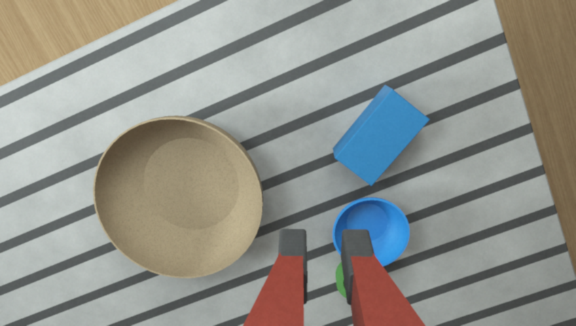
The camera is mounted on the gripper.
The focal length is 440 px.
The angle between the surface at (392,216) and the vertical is 34 degrees.
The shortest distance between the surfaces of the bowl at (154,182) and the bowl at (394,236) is 0.077 m.
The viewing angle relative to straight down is 16 degrees.
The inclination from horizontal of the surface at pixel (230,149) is 40 degrees.
